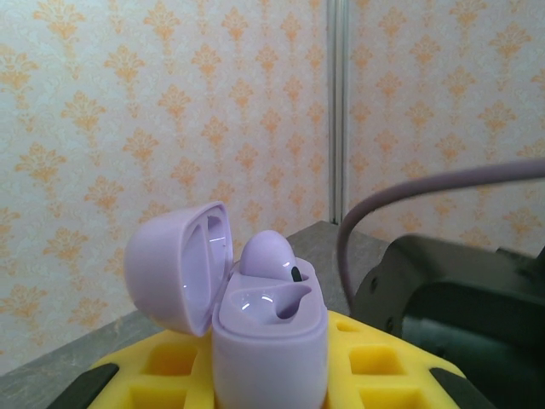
<question>If a person looks straight into the lens, is the lid on their right side relative to the seated earbud at [267, 257]?</question>
<answer>yes</answer>
<question>Asked which side of the seated earbud at [267, 257] the lid is on, which answer would be the truth, left or right?</question>
<answer>left</answer>
